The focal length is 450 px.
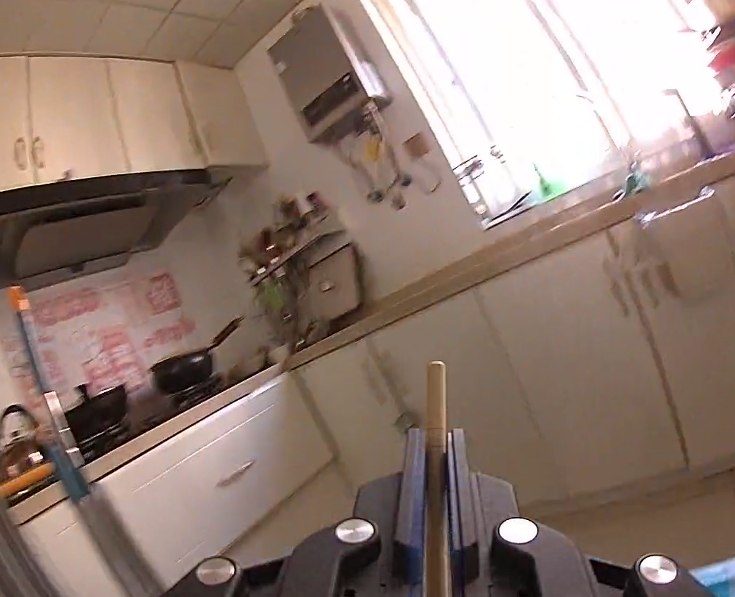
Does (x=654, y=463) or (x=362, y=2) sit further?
(x=362, y=2)

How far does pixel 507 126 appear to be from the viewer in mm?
1520

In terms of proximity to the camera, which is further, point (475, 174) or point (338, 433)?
point (475, 174)

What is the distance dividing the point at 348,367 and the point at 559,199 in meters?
0.924

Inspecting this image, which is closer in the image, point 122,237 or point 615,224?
point 615,224

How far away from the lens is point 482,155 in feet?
5.198

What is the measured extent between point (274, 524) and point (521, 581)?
133.4cm

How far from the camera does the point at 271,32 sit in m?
1.921

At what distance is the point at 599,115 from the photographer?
4.278 ft

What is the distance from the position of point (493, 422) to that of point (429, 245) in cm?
78.8

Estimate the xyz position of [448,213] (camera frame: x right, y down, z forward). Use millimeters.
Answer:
(300, -325, 1650)

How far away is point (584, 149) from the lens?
1.374 meters

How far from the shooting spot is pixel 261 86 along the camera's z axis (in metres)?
2.003

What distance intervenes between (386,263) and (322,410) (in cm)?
66.5

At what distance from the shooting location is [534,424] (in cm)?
108.6

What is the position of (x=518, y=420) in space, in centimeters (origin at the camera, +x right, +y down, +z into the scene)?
(39.9, 32.3, 110.8)

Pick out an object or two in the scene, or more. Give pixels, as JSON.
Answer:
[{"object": "single pale chopstick", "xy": [437, 576]}]

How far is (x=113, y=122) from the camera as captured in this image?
56.54 inches
